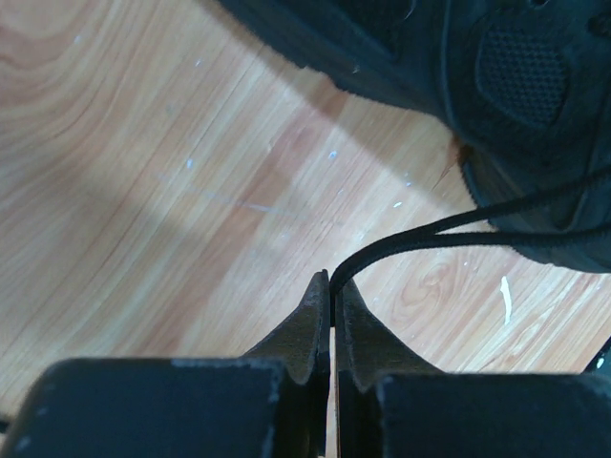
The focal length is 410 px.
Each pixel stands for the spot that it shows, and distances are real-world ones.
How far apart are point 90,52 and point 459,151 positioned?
151 millimetres

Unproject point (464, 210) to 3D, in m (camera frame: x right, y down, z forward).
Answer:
(0.079, -0.009, 0.200)

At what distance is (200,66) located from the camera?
14.8cm

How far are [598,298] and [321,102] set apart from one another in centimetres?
22.9

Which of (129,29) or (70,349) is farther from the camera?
(70,349)

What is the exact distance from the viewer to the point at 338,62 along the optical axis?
0.130m

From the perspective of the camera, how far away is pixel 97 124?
0.145 metres

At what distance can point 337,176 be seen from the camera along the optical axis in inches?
6.91

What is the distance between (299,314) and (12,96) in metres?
0.115

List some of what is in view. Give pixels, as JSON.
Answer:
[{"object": "thin black lace", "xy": [460, 224]}]

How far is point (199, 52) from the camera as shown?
0.479 ft

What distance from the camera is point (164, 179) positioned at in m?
0.157

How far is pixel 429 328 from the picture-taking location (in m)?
0.219

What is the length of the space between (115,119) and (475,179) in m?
0.150

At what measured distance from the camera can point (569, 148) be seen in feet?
0.349

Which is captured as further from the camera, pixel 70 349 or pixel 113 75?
pixel 70 349

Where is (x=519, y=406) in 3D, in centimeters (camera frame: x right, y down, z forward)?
(1.7, 1.4, 3.1)

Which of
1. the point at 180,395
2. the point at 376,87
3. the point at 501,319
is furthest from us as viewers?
the point at 501,319
